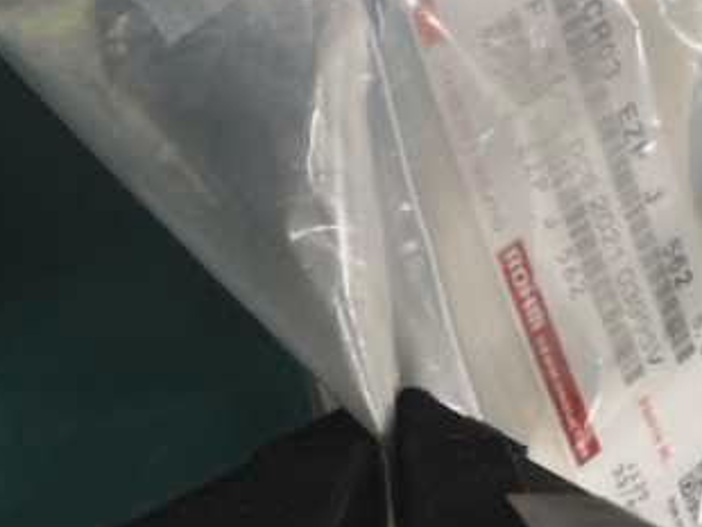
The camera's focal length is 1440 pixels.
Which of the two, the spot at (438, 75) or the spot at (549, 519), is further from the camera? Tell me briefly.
The spot at (438, 75).
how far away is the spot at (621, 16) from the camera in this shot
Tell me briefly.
Close to 18.1 centimeters.
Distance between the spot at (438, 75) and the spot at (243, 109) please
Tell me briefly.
roughly 2.5 centimeters
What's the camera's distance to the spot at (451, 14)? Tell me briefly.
I'd estimate 17.3 centimeters.
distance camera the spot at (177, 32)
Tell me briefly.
Roughly 16.2 centimeters.
